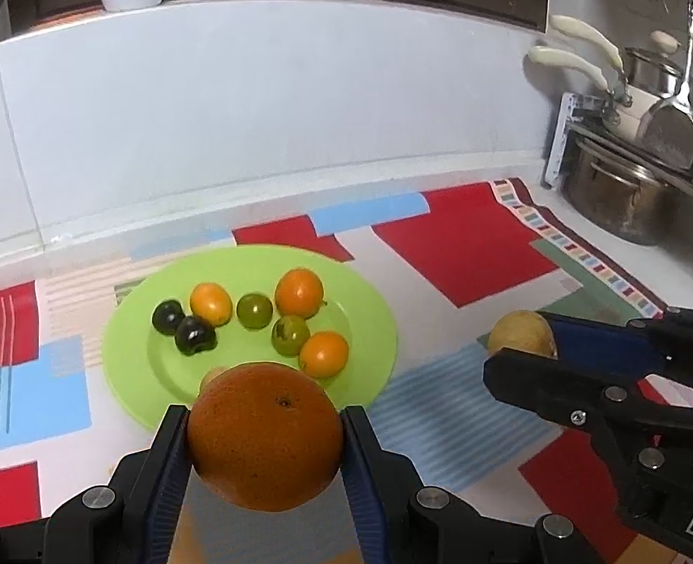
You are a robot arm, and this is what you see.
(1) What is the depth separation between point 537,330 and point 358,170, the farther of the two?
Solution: 347mm.
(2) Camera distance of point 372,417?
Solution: The camera is 276mm from point 372,417.
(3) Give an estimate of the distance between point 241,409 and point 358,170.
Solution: Best guess: 423mm.
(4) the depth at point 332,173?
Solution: That's 470mm.
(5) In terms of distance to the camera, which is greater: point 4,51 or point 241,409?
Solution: That would be point 4,51.
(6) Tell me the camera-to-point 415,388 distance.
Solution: Looks like 302mm.
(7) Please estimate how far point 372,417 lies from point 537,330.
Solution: They're about 163mm apart.
